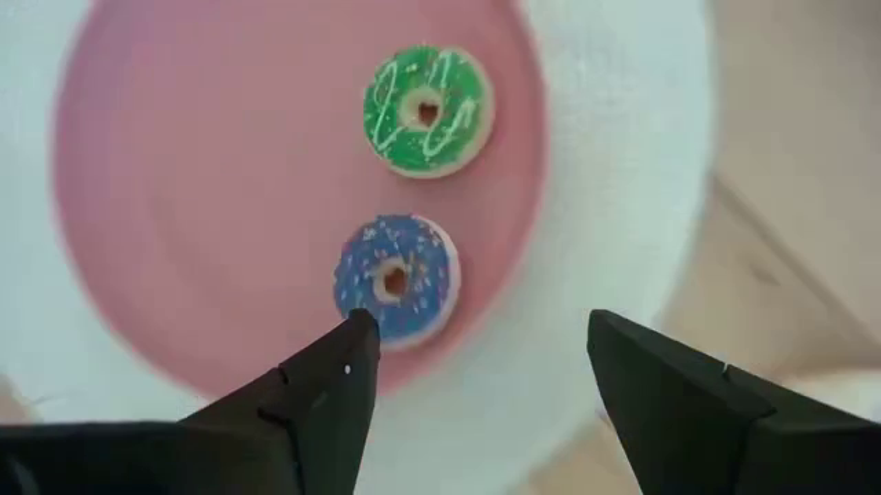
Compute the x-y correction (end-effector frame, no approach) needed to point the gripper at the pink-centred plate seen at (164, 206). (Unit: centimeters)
13.0 to the left, 0.6 up
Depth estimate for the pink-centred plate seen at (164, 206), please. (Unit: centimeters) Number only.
19.0
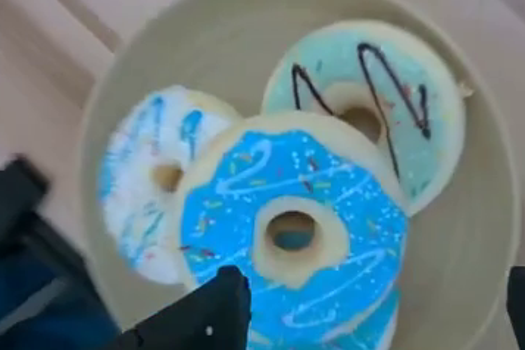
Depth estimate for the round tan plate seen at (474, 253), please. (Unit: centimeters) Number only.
20.4
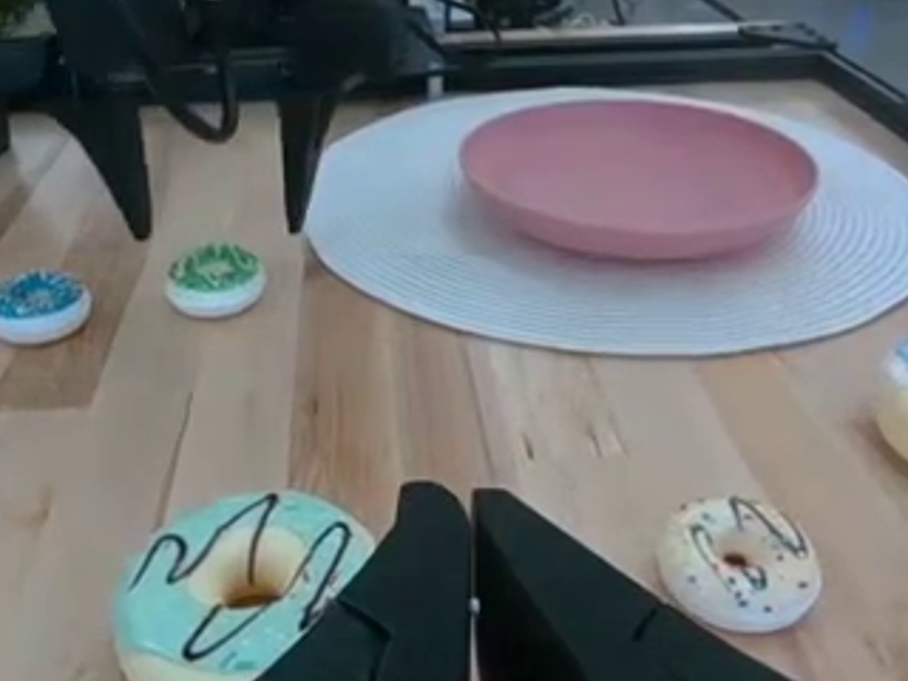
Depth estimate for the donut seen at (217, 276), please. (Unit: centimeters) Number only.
45.3
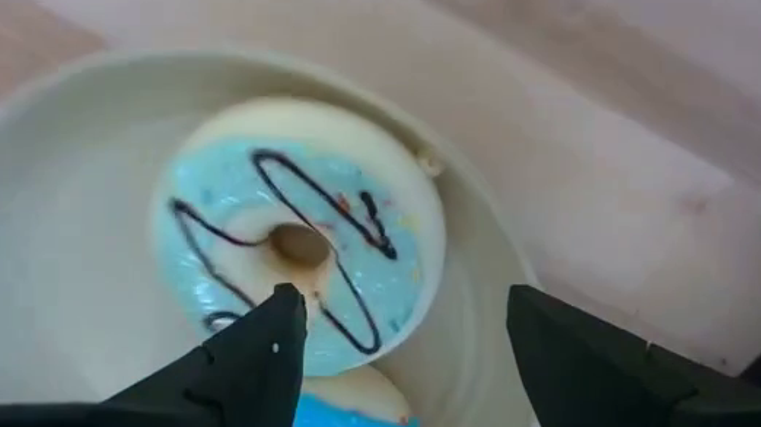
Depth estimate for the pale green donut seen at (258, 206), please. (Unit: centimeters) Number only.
11.7
